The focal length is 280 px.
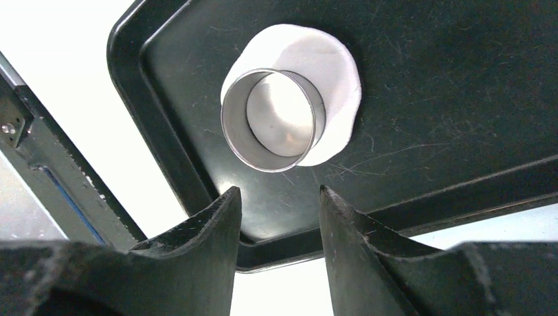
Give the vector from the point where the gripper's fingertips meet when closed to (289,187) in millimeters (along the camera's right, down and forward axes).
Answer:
(8, 7, 88)

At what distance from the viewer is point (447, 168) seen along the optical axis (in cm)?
18.6

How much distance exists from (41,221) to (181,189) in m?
0.31

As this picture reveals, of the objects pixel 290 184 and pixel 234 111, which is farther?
pixel 290 184

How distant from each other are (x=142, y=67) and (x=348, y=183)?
0.698 feet

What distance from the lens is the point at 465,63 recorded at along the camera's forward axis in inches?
6.54

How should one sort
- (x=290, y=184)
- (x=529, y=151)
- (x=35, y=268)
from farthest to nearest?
(x=290, y=184) > (x=529, y=151) > (x=35, y=268)

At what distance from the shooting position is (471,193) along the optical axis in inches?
7.03

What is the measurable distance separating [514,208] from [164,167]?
0.841 ft

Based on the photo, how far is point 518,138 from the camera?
0.17m

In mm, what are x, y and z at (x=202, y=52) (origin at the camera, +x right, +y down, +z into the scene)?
(-65, -89, 233)

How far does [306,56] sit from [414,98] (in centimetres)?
7.6

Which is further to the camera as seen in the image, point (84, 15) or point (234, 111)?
point (84, 15)

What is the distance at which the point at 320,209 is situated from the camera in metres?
0.15

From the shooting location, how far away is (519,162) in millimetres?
169

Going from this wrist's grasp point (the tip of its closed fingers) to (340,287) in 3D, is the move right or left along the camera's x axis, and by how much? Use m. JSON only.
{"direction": "right", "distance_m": 0.021}

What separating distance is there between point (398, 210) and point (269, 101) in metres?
0.12

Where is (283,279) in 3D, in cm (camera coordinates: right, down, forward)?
(0.2, 11.5, 27.1)

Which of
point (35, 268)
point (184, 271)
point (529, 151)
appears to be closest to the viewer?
point (35, 268)

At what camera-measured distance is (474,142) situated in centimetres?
17.6

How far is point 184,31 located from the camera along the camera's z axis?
0.23 metres

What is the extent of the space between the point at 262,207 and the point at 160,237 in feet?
0.57

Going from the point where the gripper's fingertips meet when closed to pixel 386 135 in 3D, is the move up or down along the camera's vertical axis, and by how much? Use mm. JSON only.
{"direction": "up", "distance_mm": 33}

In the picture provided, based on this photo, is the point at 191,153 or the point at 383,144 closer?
the point at 383,144

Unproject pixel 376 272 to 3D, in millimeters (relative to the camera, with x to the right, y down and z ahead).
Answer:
(20, 24, 60)

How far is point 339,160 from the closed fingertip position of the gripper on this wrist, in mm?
79

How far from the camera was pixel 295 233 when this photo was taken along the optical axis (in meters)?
0.25
